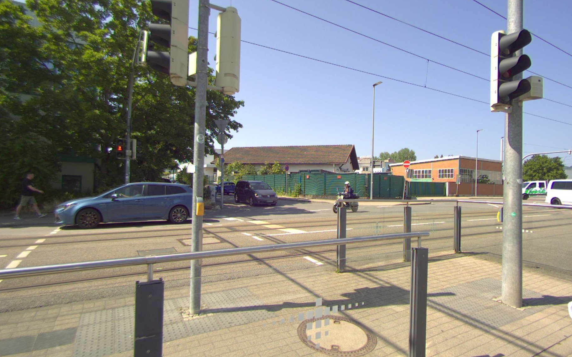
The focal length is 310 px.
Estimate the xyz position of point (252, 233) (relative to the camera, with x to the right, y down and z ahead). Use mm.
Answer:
(-843, 1326, 7679)

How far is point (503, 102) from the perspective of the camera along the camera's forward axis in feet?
12.0

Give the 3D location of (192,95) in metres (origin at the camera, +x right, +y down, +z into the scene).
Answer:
(-0.98, -0.83, 3.21)

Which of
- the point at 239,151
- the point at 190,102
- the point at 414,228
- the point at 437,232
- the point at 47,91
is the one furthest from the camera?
the point at 239,151

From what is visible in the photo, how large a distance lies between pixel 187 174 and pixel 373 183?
2423cm

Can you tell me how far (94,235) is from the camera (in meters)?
7.21

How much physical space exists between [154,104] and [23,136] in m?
5.94

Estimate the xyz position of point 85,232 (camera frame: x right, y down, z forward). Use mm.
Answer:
(-5025, 1306, 7716)

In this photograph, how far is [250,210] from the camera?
1598 cm

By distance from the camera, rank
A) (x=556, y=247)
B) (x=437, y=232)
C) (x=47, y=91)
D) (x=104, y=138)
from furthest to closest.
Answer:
1. (x=104, y=138)
2. (x=47, y=91)
3. (x=437, y=232)
4. (x=556, y=247)

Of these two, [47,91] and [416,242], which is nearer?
[416,242]

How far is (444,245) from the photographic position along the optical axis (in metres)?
6.66

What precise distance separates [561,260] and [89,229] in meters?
11.1

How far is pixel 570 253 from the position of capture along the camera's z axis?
6.22m

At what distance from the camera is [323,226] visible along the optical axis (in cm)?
928

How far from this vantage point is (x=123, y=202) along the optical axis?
32.6 ft

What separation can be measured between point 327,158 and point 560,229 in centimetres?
3465

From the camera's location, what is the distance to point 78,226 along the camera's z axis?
9.58 m

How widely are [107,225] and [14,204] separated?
187 inches

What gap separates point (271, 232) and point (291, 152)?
40808 millimetres

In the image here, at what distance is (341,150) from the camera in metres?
45.8

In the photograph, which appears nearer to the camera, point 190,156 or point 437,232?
point 190,156

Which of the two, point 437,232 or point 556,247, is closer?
point 556,247
